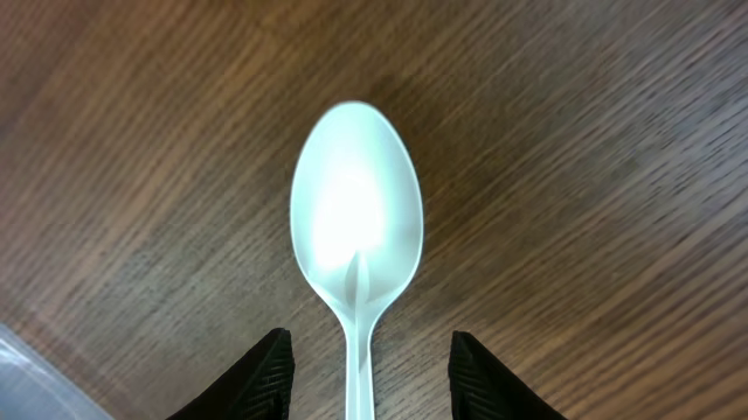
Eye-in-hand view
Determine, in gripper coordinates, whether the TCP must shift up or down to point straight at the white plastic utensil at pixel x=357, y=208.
up
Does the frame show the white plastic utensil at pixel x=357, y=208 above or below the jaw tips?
above
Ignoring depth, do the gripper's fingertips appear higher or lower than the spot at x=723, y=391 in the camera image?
higher
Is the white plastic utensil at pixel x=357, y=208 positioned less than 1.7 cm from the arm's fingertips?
no
